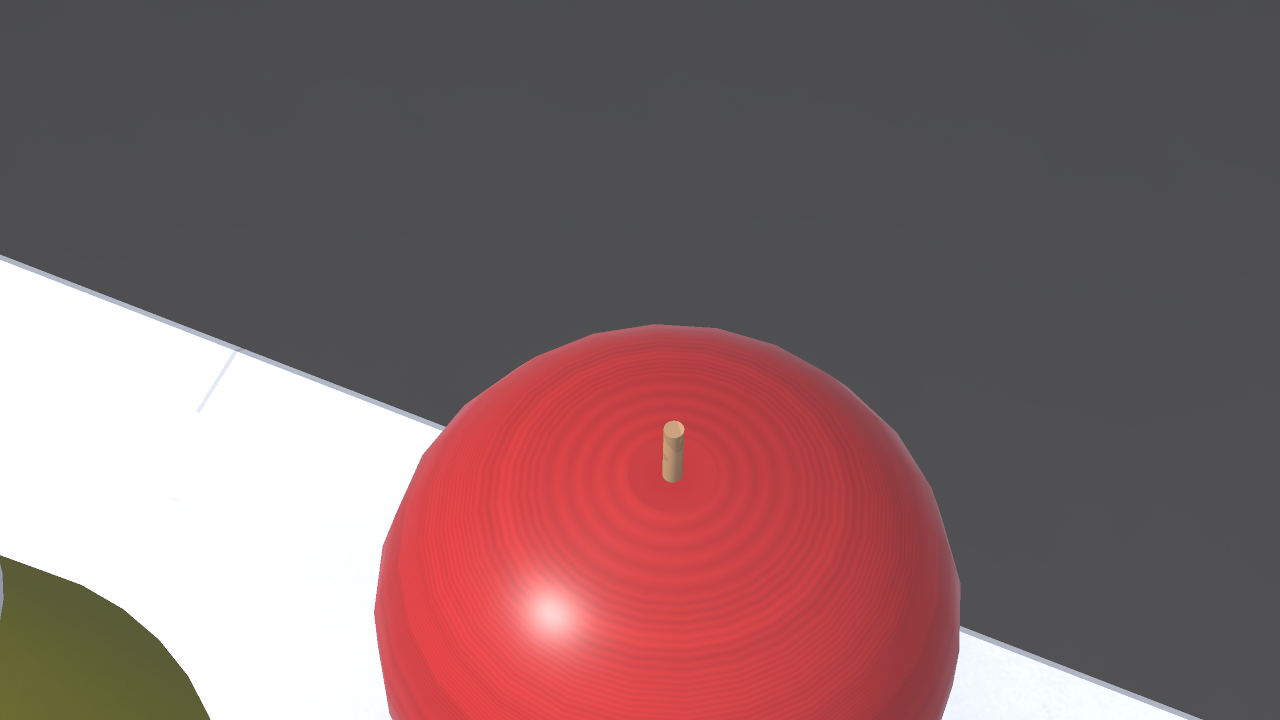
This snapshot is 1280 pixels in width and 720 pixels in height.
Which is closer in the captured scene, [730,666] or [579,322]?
[730,666]

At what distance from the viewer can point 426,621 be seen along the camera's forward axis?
1.352 feet

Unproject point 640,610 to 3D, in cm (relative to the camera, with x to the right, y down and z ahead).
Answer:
(0.0, 3.0, 39.9)

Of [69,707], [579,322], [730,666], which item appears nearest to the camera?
[69,707]

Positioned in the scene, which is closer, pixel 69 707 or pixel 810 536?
pixel 69 707

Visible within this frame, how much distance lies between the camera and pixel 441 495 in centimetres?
41.7

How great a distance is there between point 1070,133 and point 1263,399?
15.2cm

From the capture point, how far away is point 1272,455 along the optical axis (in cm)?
131.7

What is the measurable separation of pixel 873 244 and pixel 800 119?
0.235ft

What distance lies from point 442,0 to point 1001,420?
31.8cm

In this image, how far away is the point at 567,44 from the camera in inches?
56.35

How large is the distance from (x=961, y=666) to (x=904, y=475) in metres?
0.060

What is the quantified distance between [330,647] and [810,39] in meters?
0.986

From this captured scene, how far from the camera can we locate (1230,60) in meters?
1.430

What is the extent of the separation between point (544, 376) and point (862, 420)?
41 mm

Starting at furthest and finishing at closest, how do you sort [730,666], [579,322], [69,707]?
[579,322] → [730,666] → [69,707]

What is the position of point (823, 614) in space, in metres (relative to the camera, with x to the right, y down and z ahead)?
(0.022, 0.031, 0.402)

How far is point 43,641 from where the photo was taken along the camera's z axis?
295 mm

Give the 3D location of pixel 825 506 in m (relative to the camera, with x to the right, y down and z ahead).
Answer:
(0.023, 0.018, 0.408)

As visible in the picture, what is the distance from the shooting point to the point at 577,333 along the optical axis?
1347 millimetres

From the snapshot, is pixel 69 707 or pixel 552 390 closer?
pixel 69 707

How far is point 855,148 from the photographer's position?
1401 millimetres

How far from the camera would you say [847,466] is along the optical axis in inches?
16.27
